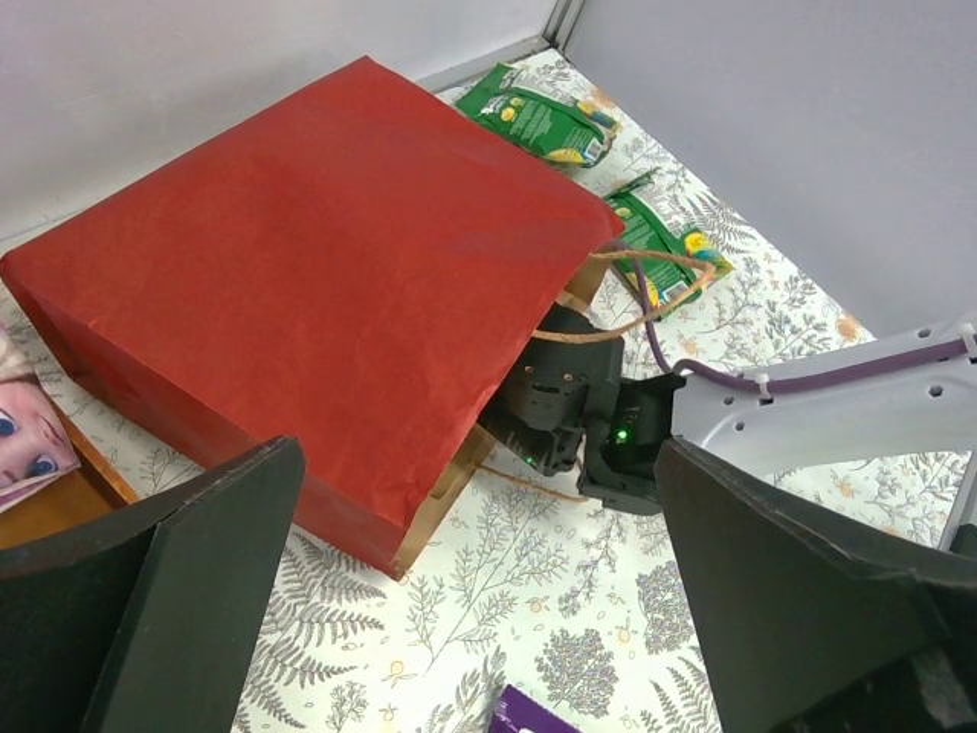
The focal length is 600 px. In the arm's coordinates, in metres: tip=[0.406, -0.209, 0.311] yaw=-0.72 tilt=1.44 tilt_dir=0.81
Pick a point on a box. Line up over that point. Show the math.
Box: at (333, 275)
Spot straight below the gripper: (344, 628)
Error right in the picture ≈ -0.043 m
Error up in the picture ≈ 0.159 m
Picture right, in the arm's axes = (cos(yaw), sin(yaw)) = (cos(-0.72), sin(-0.72)) = (0.752, -0.659)
Picture up, in the arm's axes = (-sin(yaw), cos(yaw)) = (0.659, 0.752)
Move = error right * picture right + error up * picture up = -0.043 * (0.752, -0.659) + 0.159 * (0.659, 0.752) = (0.072, 0.148) m
Target = tip + move = (0.406, -0.209) + (0.072, 0.148) = (0.478, -0.061) m
Length of the move = sqrt(0.072^2 + 0.148^2) = 0.165 m
Lined up before the move (within 0.02 m)? 0.165 >= 0.02, so no
